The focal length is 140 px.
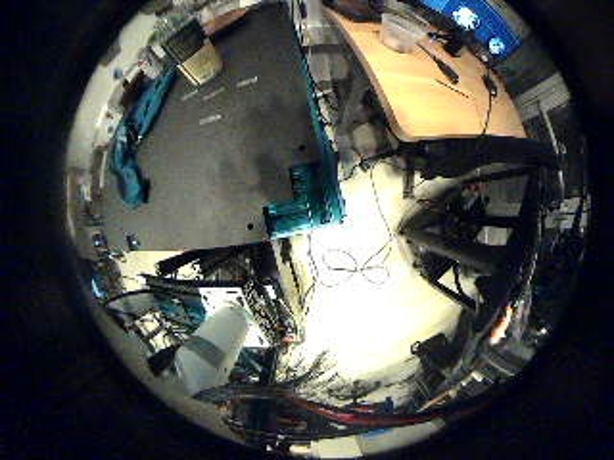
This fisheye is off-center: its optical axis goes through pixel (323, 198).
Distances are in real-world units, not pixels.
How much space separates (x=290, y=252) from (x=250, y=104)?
0.97 m

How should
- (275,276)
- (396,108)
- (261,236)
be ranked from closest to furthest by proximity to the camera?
(261,236) < (396,108) < (275,276)

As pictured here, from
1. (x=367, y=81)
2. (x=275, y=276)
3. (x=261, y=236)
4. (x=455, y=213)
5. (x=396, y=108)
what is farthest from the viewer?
(x=455, y=213)

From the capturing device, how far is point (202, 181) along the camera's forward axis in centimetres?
18.2

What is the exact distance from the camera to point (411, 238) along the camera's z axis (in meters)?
0.74

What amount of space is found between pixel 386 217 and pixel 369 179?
0.31 metres

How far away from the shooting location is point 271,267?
2.062 feet

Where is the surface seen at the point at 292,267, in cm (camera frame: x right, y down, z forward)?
(-24.9, 52.8, 95.0)

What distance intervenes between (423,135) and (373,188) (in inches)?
31.74

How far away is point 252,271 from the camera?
23.15 inches

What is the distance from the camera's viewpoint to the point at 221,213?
180mm

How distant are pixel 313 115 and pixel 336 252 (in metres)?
0.92

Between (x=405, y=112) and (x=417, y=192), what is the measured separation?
3.177ft

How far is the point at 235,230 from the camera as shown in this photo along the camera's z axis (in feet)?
0.59

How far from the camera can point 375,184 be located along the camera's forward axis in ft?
3.31

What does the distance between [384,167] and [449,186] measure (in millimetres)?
675

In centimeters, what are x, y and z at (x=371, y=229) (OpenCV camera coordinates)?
(31.4, 25.0, 98.6)

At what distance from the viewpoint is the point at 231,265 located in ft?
1.74

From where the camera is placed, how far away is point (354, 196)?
99.8 centimetres

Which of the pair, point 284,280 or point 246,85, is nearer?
point 246,85

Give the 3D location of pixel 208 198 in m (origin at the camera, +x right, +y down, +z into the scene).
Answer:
(-0.183, 0.007, 0.181)

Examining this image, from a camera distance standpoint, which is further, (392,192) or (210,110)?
(392,192)

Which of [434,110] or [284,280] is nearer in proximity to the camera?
[434,110]
